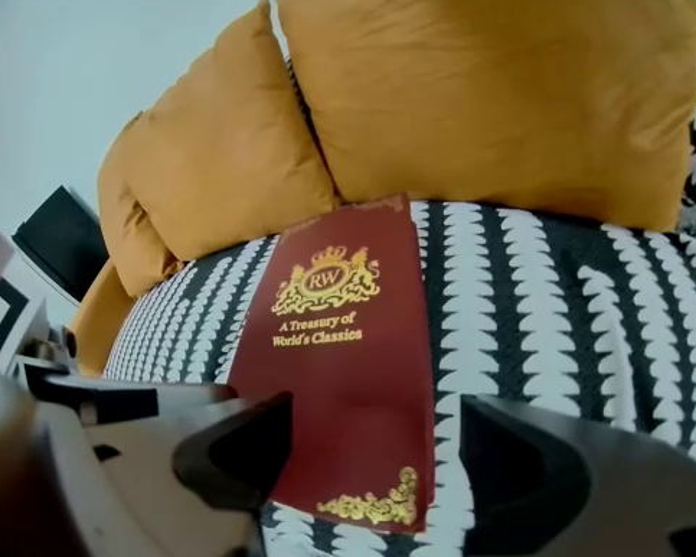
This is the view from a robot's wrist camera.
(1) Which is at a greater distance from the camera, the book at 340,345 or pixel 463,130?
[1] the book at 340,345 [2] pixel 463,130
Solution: 2
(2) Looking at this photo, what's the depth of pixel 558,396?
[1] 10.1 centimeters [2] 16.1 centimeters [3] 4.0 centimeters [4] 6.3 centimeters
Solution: 1
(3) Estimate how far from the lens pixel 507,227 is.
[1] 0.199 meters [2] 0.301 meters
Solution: 1
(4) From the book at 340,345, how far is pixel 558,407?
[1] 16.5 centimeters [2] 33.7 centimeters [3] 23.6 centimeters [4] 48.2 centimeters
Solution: 1
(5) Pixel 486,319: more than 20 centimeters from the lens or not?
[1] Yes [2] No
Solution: 2
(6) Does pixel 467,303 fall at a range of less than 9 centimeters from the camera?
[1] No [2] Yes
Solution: 1
